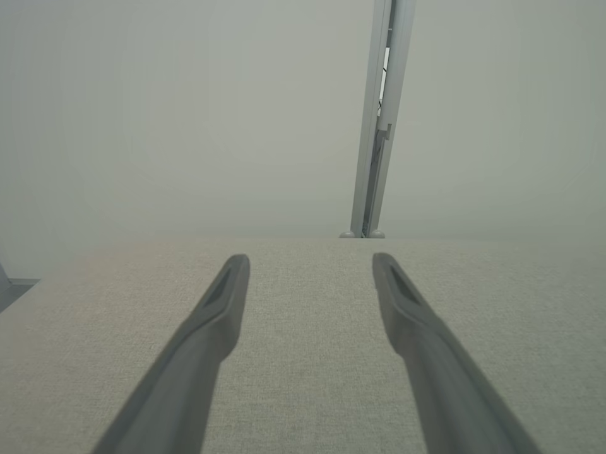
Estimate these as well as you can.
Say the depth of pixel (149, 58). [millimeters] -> ~622 mm.
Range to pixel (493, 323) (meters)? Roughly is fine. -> ~0.30 m.
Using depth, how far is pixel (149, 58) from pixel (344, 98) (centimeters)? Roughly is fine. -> ~39 cm.
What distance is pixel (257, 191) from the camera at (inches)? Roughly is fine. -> ~29 in.
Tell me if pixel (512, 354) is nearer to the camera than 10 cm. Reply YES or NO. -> NO.
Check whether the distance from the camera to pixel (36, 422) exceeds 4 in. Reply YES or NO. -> YES.
